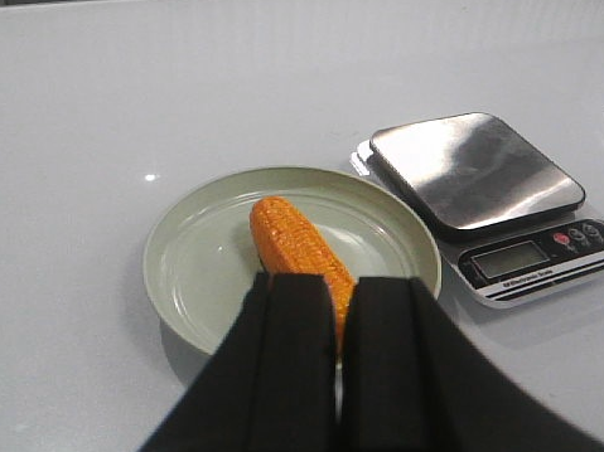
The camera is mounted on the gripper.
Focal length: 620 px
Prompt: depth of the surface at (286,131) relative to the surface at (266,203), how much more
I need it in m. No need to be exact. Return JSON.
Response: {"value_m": 0.16}

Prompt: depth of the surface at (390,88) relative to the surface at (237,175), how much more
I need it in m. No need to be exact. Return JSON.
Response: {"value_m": 0.19}

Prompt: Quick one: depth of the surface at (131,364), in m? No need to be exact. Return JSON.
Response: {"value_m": 0.38}

